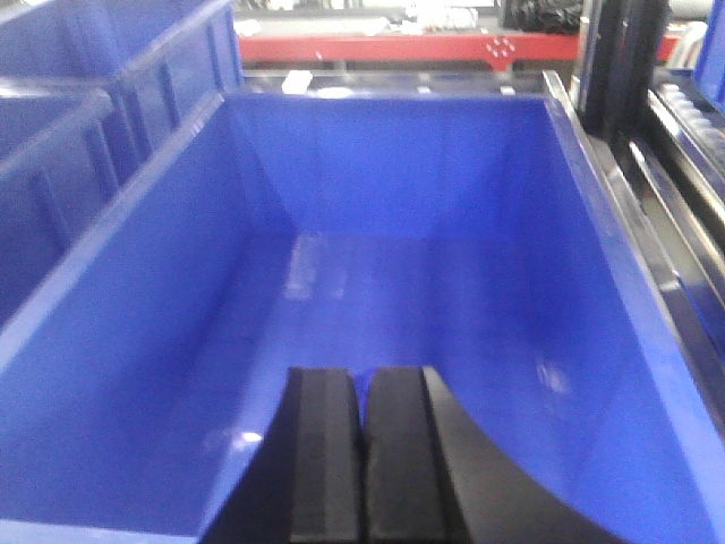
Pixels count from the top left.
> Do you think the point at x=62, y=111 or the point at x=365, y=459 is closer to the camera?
The point at x=365, y=459 is closer to the camera.
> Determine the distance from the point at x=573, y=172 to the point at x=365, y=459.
Somewhere around 38.9 cm.
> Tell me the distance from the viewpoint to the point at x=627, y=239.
Estimated at 35.8 cm.
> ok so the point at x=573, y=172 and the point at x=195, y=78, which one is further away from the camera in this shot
That would be the point at x=195, y=78.
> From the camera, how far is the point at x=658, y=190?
Maybe 74.5 cm.
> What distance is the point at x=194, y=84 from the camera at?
About 81.3 cm from the camera.
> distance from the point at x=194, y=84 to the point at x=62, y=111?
Just about 23.8 cm.
